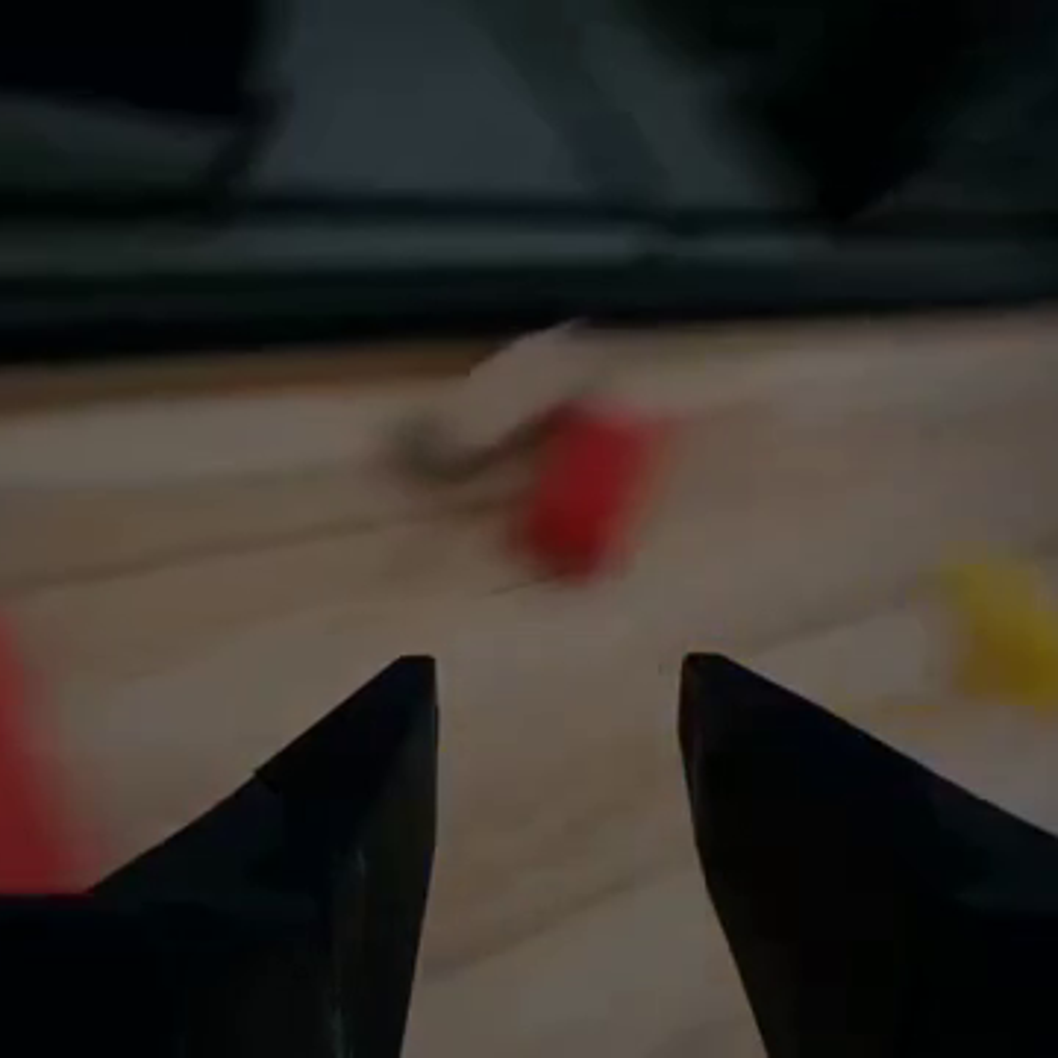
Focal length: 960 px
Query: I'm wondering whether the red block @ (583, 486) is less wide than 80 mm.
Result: Yep
